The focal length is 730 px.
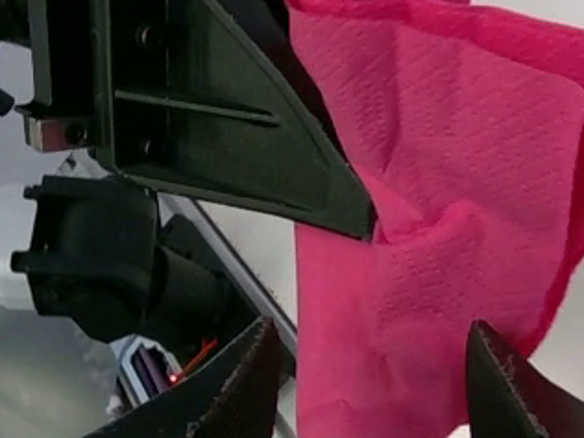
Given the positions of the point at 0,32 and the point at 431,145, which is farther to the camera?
the point at 0,32

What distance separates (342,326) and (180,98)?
2.82 inches

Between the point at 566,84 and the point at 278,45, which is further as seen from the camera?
the point at 278,45

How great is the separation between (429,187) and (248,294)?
0.39 meters

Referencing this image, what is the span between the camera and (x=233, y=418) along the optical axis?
0.334ft

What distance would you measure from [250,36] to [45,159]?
0.63 meters

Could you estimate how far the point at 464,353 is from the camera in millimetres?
156

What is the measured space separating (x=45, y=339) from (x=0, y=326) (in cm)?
7.8

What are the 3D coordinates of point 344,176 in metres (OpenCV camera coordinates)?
(0.013, -0.010, 0.167)

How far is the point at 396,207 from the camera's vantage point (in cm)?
15.3

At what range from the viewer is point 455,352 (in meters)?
0.16

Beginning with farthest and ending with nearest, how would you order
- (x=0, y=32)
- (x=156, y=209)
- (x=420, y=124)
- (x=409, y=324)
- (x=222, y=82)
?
(x=156, y=209) → (x=0, y=32) → (x=222, y=82) → (x=409, y=324) → (x=420, y=124)

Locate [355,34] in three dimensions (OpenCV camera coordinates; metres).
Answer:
(0.012, -0.034, 0.134)

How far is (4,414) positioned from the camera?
65.6 centimetres

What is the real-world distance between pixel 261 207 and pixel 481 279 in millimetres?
65

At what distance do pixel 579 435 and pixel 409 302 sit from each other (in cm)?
7.5

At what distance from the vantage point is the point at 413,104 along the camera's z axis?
0.443ft

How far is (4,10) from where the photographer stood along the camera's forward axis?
0.781 ft

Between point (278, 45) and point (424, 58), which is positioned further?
point (278, 45)

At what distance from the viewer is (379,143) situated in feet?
0.48

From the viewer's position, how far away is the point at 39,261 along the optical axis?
1.385 feet

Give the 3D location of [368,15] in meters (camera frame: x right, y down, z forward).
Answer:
(0.014, -0.036, 0.130)

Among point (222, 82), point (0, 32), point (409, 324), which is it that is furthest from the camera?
point (0, 32)
